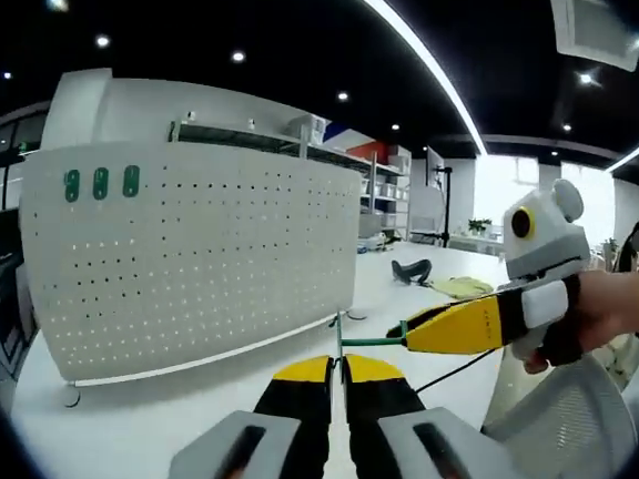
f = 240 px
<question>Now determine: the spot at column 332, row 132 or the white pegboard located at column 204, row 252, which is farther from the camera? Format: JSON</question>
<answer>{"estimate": "spot at column 332, row 132"}</answer>
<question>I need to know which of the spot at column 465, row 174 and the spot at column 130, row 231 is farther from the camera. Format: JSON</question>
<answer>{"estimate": "spot at column 465, row 174"}</answer>
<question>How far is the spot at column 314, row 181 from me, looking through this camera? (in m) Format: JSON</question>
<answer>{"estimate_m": 0.476}</answer>
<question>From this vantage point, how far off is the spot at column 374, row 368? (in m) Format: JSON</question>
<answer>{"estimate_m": 0.083}</answer>
